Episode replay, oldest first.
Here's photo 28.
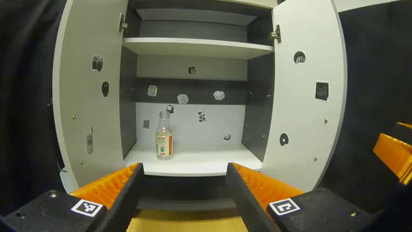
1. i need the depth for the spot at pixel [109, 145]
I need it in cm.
36.7 cm
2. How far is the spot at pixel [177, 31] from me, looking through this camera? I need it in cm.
63.9 cm
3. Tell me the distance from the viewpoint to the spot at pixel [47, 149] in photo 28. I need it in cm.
58.3 cm
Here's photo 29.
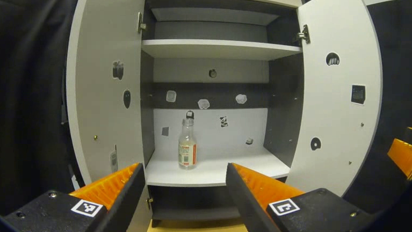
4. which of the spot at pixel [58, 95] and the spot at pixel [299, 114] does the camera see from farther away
The spot at pixel [58, 95]
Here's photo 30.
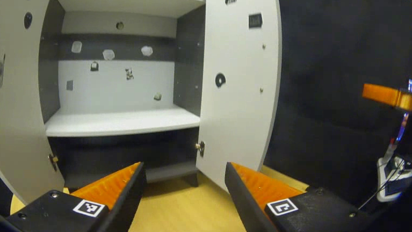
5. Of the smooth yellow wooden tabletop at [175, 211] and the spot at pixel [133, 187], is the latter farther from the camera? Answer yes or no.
No
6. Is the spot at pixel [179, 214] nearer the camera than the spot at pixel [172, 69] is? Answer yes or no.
Yes
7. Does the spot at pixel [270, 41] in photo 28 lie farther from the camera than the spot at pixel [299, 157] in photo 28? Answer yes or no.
Yes
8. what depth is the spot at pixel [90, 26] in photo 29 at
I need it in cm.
14.4 cm
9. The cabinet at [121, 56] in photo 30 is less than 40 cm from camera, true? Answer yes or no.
No
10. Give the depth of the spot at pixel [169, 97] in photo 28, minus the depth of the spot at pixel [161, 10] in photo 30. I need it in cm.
18.7 cm
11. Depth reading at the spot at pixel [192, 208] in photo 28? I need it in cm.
55.8 cm
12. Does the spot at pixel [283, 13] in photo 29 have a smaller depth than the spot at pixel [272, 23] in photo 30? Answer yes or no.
No
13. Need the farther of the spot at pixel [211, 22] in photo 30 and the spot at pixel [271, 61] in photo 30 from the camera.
The spot at pixel [211, 22] in photo 30
